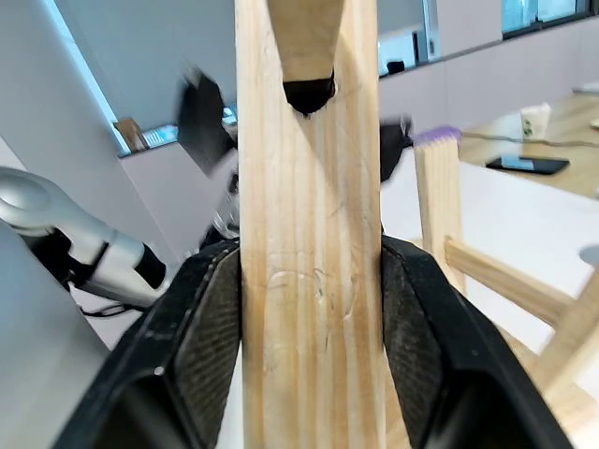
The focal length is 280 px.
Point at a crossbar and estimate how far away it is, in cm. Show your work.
Position in the image: (505, 282)
Edges: (447, 255), (563, 311)
Size in pixels = sqrt((563 - 447)^2 + (311 - 255)^2) = 129 px
Actual size: about 10.7 cm
Distance from the camera = focal length * actual size / size in pixels = 280 * 10.7 / 129 = 23.2 cm
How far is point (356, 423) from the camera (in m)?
0.085
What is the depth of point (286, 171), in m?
0.084
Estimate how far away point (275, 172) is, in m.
0.084
